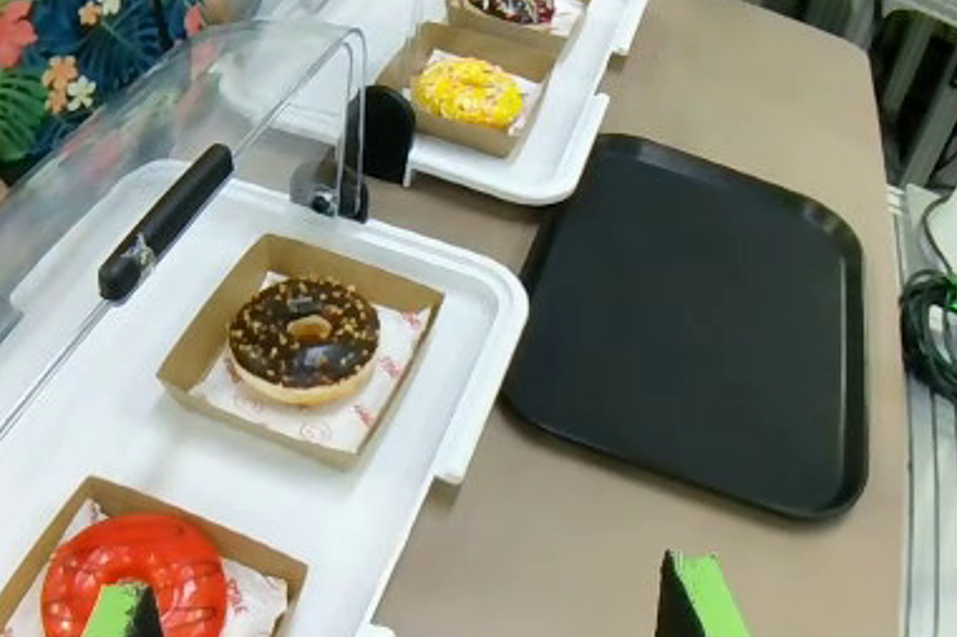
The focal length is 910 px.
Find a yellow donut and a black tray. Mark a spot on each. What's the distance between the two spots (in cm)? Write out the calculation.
Yellow donut: at (457, 89), depth ~ 74.3 cm
Black tray: at (693, 341), depth ~ 61.9 cm
Offset in the image plane ~ 25.9 cm
Depth offset = 74.3 - 61.9 = 12.4 cm
Distance = sqrt(offset in the image plane**2 + depth offset**2) = sqrt(25.9**2 + 12.4**2) = 28.7 cm
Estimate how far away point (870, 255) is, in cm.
70.0
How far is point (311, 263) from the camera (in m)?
0.606
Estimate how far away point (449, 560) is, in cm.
49.1
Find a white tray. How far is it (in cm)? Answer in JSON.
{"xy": [104, 419], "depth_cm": 53.0}
